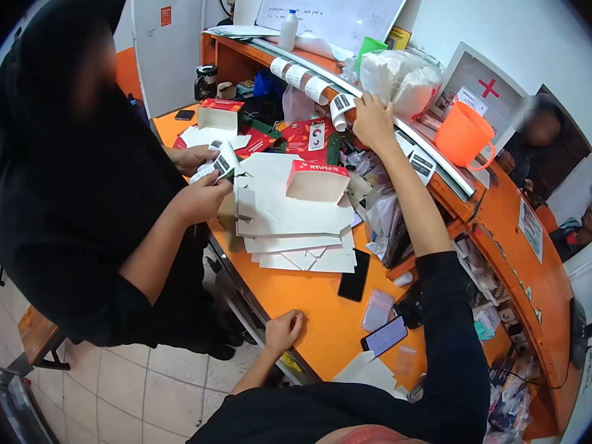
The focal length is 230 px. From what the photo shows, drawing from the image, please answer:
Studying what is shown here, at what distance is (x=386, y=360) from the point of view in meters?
0.54

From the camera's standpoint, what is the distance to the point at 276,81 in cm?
103.2

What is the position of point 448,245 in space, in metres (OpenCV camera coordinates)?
(0.235, 0.034, 0.292)

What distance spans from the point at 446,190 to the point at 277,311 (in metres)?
0.51

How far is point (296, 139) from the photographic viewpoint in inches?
36.28

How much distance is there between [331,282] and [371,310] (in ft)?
0.49

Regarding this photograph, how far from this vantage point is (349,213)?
755 mm

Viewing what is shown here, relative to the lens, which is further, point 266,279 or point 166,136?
point 166,136

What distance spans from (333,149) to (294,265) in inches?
18.18

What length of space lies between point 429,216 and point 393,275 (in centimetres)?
44.2

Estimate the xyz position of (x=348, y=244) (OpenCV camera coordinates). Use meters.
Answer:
(0.164, 0.069, 0.700)

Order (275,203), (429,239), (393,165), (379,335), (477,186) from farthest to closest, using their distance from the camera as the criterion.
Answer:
(275,203)
(379,335)
(477,186)
(393,165)
(429,239)

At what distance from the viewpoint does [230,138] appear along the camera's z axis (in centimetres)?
83.0

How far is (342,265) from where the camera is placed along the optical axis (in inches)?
25.84

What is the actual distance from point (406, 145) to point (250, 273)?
1.682 ft

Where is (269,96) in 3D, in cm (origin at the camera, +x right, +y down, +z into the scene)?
(-13.5, -64.5, 104.1)

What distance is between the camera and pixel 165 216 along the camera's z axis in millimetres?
362

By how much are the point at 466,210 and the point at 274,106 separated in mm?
973

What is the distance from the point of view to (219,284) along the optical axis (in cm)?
96.6

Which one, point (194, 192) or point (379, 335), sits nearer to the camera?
point (194, 192)

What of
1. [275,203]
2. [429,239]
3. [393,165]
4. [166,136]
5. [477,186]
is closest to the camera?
[429,239]

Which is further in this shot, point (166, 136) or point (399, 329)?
point (166, 136)

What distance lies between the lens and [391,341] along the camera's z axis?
56.8cm
